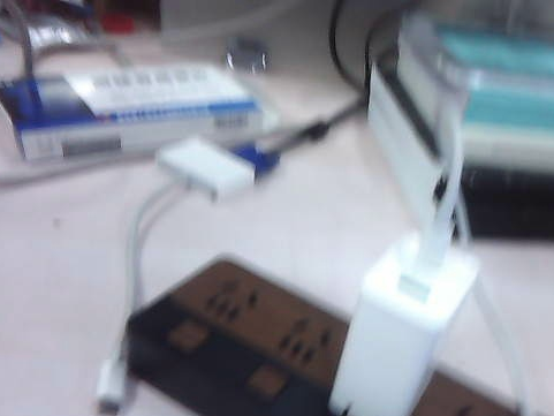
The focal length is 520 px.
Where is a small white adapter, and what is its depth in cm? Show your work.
Position in the image: (397, 325)
Edge pixels: (355, 314), (434, 351)
Size in pixels = √((434 - 355)² + (351 - 314)²) = 87 px
Real size ≈ 3.0 cm
Depth = focal length × real size / size in pixels = 520 × 3.0 / 87 = 17.9 cm
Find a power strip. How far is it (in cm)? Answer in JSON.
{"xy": [244, 350], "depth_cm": 23.2}
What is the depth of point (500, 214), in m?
0.39
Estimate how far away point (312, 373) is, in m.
0.23
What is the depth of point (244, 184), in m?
0.39
